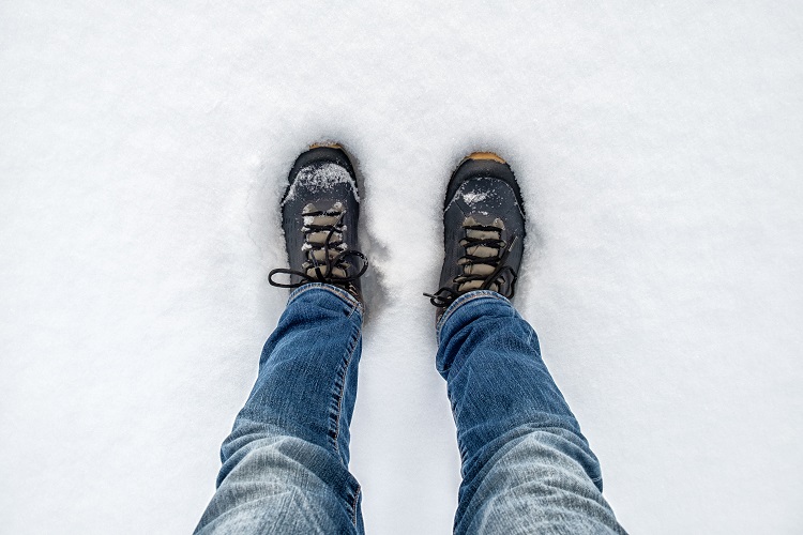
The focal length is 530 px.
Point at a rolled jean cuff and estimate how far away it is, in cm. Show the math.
Position in the image: (463, 302)
Edges: (435, 325), (494, 291)
Apparent span = √((494 − 435)² + (325 − 291)²) = 68 px
True span ≈ 9.1 cm
Depth = focal length × true span ÷ apparent span = 530 × 9.1 ÷ 68 = 70.9 cm
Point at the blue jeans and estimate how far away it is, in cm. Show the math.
Position in the image: (485, 409)
Edges: (235, 422), (581, 434)
Apparent span = √((581 − 235)² + (434 − 422)²) = 346 px
True span ≈ 36.3 cm
Depth = focal length × true span ÷ apparent span = 530 × 36.3 ÷ 346 = 55.6 cm
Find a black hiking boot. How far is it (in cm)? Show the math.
Position in the image: (480, 231)
Edges: (439, 319), (493, 154)
Apparent span = √((493 − 439)² + (319 − 154)²) = 174 px
True span ≈ 24.6 cm
Depth = focal length × true span ÷ apparent span = 530 × 24.6 ÷ 174 = 74.9 cm
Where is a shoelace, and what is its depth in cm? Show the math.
Position in the image: (323, 250)
Edges: (313, 281), (338, 202)
Apparent span = √((338 − 313)² + (281 − 202)²) = 83 px
True span ≈ 11.8 cm
Depth = focal length × true span ÷ apparent span = 530 × 11.8 ÷ 83 = 75.3 cm
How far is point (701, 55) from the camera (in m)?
0.73
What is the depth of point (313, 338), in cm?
63.4
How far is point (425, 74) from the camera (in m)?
0.73
